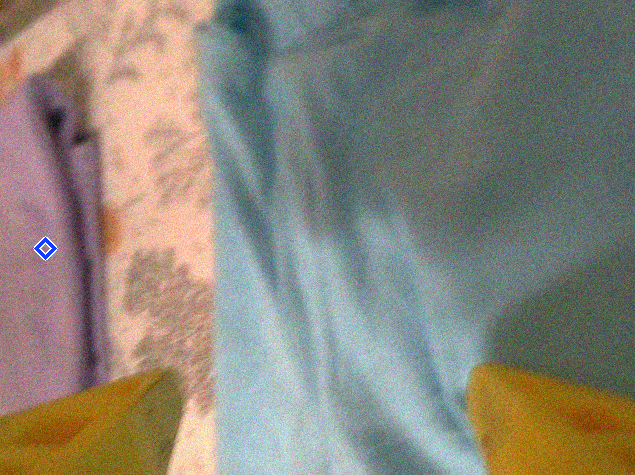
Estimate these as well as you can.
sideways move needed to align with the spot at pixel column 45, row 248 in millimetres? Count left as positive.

162

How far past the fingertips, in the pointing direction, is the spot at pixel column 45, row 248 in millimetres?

133

